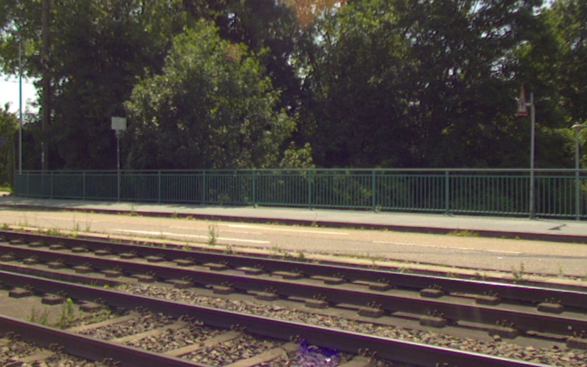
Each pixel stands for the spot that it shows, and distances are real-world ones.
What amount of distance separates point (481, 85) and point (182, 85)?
1534cm

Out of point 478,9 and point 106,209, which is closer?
point 106,209

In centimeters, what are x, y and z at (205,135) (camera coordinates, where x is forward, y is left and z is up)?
(3191, 404, 213)

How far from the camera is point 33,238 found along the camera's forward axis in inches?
524

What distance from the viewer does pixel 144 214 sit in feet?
74.4

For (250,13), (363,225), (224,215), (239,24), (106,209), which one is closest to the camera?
(363,225)

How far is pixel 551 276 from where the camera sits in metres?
8.64

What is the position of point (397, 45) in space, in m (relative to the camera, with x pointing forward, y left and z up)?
(42.04, -6.00, 7.86)

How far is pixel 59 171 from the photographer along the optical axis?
40388 mm

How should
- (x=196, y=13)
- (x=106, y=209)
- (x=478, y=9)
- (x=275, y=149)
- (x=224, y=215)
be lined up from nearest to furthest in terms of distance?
(x=224, y=215) → (x=106, y=209) → (x=275, y=149) → (x=478, y=9) → (x=196, y=13)

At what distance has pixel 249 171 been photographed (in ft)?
83.3

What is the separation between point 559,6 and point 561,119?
1343 cm

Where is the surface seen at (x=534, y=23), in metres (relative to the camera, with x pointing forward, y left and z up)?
(38.07, -12.47, 8.14)

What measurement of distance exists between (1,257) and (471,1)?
120 feet

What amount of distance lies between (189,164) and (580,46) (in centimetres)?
3084

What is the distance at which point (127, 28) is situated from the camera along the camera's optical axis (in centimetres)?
3437

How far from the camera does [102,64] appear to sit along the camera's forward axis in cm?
3496

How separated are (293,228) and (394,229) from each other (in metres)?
2.44

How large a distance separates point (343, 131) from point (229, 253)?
105ft

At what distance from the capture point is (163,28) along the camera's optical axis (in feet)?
122

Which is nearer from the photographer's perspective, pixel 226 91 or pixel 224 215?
pixel 224 215

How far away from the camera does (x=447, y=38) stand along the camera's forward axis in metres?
36.5

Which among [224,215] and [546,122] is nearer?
[224,215]
